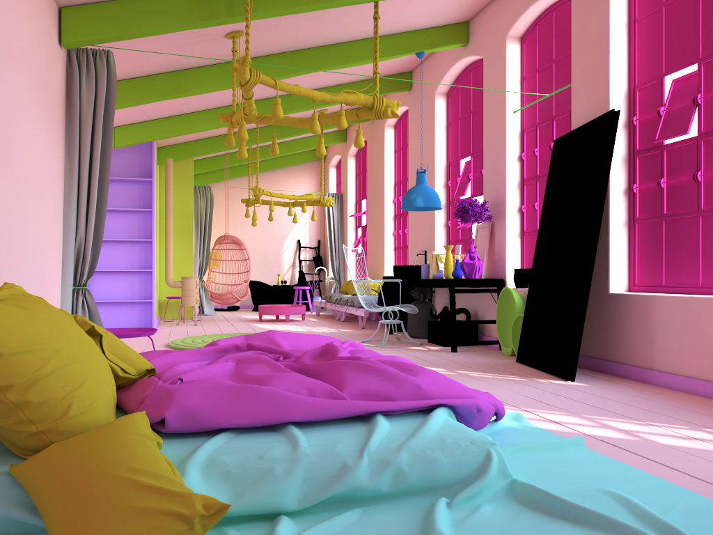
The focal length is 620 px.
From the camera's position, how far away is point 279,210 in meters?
15.6

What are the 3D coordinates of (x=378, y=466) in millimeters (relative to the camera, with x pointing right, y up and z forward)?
(82, -714, 2300)

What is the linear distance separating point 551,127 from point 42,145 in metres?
4.86

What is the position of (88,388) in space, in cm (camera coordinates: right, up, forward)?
(-98, -42, 226)

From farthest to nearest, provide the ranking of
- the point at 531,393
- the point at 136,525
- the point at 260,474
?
the point at 531,393 → the point at 260,474 → the point at 136,525

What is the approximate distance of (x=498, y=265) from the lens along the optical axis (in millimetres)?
7225

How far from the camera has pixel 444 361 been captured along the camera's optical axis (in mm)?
6151

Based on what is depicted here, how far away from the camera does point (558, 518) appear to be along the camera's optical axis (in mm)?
2172

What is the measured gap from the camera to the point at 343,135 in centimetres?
1378

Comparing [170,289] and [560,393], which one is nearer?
[560,393]

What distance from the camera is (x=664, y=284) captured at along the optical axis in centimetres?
503

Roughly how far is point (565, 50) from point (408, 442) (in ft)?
17.4

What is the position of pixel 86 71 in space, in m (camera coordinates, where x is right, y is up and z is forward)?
(-2.26, 1.70, 5.17)

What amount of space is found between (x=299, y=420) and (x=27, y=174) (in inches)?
100

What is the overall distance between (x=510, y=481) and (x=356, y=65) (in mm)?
6239

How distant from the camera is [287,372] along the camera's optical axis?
9.76 feet

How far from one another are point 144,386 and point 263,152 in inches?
432

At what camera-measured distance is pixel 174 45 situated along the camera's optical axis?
620 cm

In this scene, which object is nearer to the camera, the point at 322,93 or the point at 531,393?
the point at 531,393

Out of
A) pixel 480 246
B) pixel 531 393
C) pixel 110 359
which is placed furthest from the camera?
pixel 480 246

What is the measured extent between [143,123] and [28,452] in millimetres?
7412

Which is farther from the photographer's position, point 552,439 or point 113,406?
point 552,439

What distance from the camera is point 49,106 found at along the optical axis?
14.6ft
